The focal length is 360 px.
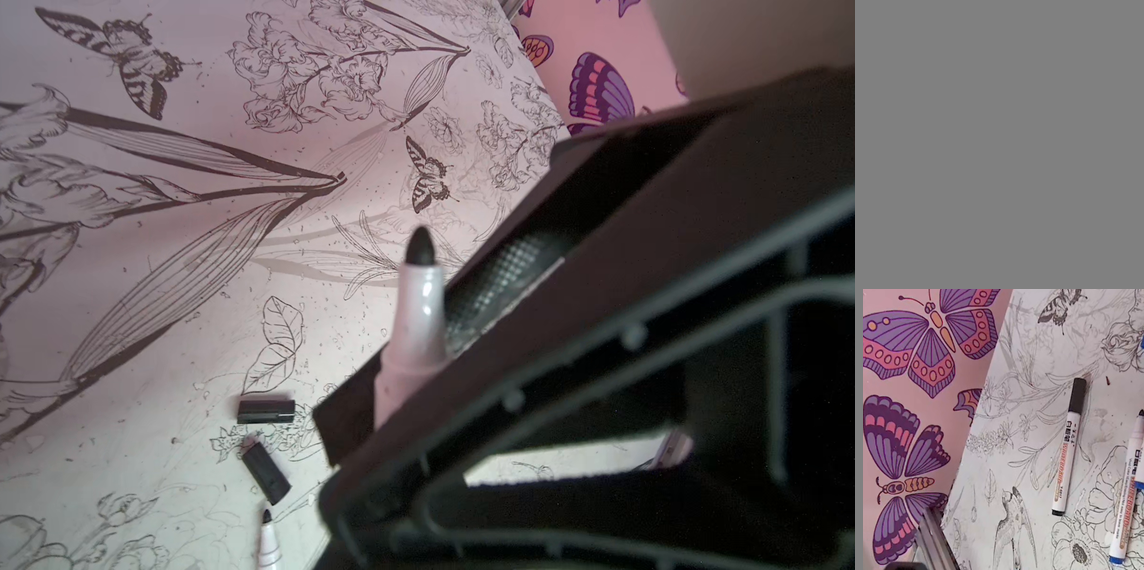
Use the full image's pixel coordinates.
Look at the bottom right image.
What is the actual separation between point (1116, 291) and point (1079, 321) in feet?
0.180

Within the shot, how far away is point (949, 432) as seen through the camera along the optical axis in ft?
2.287

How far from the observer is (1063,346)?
436mm

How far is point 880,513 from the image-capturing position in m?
0.704

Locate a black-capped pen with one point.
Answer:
(1069, 446)

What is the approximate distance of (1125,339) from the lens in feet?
1.148

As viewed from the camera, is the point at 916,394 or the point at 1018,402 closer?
the point at 1018,402

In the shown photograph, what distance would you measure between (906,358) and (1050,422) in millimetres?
299

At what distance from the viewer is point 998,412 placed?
0.546 metres

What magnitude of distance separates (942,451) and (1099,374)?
15.91 inches

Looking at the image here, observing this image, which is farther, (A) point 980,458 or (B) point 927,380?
(B) point 927,380

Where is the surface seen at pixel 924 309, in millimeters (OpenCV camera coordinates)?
(-114, -167, 610)

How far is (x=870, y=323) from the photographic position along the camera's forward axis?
59.1cm

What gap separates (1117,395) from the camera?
344mm

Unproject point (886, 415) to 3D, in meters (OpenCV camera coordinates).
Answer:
(-0.186, -0.017, 0.644)

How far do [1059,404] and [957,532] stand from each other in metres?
0.289

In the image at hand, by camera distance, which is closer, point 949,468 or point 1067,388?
point 1067,388

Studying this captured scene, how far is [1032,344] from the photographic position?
0.497 meters
